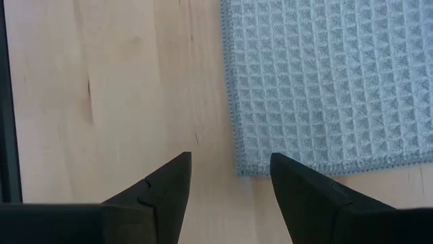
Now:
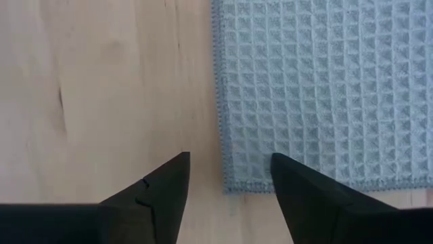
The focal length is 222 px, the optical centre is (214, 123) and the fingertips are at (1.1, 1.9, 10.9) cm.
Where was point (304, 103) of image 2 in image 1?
[309, 89]
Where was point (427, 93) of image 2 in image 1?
[427, 68]
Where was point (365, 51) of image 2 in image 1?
[362, 36]
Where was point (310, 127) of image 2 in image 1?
[316, 111]
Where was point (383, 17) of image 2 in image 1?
[378, 3]
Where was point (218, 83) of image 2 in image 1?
[228, 74]
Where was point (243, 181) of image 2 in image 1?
[255, 164]
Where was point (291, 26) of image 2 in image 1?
[293, 21]
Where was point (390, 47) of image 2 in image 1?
[386, 29]
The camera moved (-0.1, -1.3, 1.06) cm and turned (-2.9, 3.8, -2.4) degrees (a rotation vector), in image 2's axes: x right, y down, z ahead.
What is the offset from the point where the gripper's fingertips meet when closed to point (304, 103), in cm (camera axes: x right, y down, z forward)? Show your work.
Same point in image 1: (309, 89)
Lens distortion: small
Without the rotation = (309, 89) rotated by (2.9, -3.8, 2.4) degrees = (294, 82)
Parallax in y = 82 - 103 = -21 px
Pixels from centre = 82 - 123 = -41 px
Depth = (focal length * move down - pixels from centre * move ahead) / parallax = (222 * (-1.3) - (-41) * 1.06) / (-21) = (-288.6 - (-43.46)) / (-21) = -245.14 / (-21) = 11.7 cm
Right of the camera = (x - centre x) * depth / focal length = (304 - 214) * 11.7 / 222 = 4.7 cm
Down from the camera = (y - centre y) * depth / focal length = (103 - 123) * 11.7 / 222 = -1.1 cm
Offset = (right, down, depth) - fingertips = (4.7, -1.1, 11.7) - (1.1, 1.9, 10.9) = (3.6, -3.0, 0.8) cm
If I closed now, would that point be between the fingertips? no
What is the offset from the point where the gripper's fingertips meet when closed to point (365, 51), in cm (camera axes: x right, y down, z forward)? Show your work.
Same point in image 1: (362, 36)
Lens distortion: small
Without the rotation = (362, 36) rotated by (2.9, -3.8, 2.4) degrees = (348, 33)
Parallax in y = 33 - 51 = -18 px
Pixels from centre = 33 - 123 = -90 px
Depth = (focal length * move down - pixels from centre * move ahead) / parallax = (222 * (-1.3) - (-90) * 1.06) / (-18) = (-288.6 - (-95.4)) / (-18) = -193.2 / (-18) = 10.7 cm
Right of the camera = (x - centre x) * depth / focal length = (365 - 214) * 10.7 / 222 = 7.3 cm
Down from the camera = (y - centre y) * depth / focal length = (51 - 123) * 10.7 / 222 = -3.5 cm
Offset = (right, down, depth) - fingertips = (7.3, -3.5, 10.7) - (1.1, 1.9, 10.9) = (6.2, -5.4, -0.2) cm
If I closed now, would that point be between the fingertips? no
